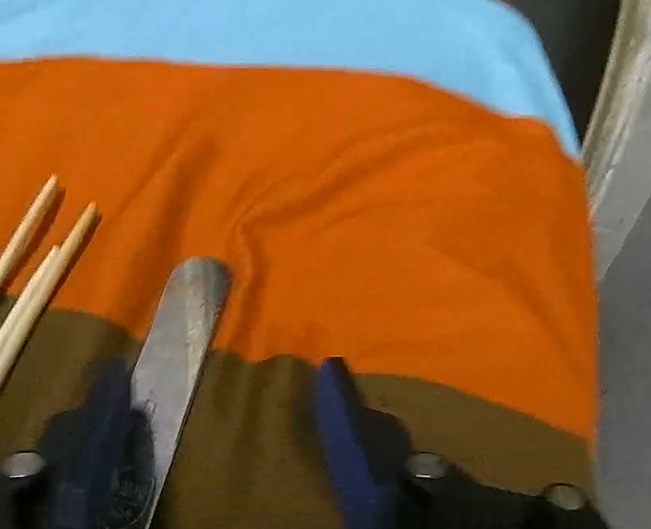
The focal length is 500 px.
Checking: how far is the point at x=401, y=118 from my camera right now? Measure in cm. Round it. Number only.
21
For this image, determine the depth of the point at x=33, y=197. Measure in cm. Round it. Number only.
17
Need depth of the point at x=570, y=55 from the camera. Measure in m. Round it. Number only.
0.98
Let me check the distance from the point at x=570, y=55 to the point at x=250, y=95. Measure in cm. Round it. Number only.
106
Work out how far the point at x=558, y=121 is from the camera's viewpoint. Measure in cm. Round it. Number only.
24
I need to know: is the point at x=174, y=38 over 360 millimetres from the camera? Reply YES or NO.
NO
